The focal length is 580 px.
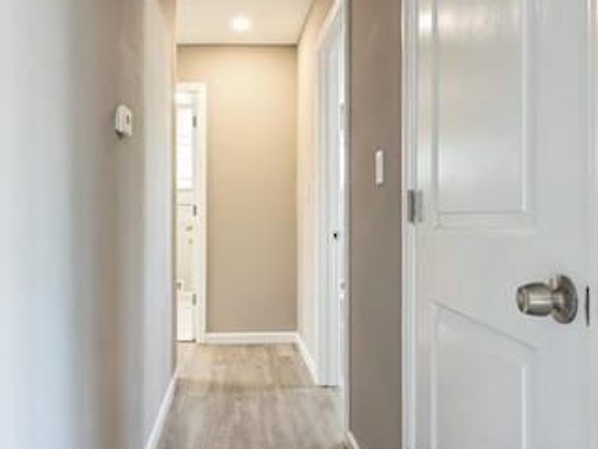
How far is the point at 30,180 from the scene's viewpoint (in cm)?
103

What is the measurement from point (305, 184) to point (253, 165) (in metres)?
0.62

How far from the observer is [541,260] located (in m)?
1.03

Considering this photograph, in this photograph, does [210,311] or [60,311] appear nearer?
[60,311]

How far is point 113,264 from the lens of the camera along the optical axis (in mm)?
1706

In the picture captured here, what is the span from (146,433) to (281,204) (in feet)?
8.53

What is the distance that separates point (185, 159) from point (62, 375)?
12.2ft

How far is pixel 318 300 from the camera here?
3.68 meters

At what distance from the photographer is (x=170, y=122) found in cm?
322

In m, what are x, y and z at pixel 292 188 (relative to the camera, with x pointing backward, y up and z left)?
(-4.71, 0.29, 0.07)

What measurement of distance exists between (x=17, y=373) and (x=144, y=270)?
1.34 metres

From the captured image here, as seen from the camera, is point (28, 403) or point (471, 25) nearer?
point (28, 403)

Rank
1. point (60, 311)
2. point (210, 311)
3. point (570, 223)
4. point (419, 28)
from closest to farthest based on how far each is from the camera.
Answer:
point (570, 223) < point (60, 311) < point (419, 28) < point (210, 311)

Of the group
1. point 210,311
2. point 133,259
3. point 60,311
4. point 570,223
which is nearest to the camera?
point 570,223

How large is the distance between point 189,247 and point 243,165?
100 centimetres

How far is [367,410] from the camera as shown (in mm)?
2283

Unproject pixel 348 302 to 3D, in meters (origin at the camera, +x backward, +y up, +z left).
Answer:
(-2.64, -0.35, -0.21)

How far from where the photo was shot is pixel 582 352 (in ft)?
3.01

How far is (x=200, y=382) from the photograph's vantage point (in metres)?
3.58

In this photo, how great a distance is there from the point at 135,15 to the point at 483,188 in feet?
4.74

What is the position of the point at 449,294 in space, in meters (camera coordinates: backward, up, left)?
(-1.41, -0.17, -0.35)

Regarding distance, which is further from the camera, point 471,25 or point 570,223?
point 471,25

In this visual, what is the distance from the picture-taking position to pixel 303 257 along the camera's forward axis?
4416 millimetres
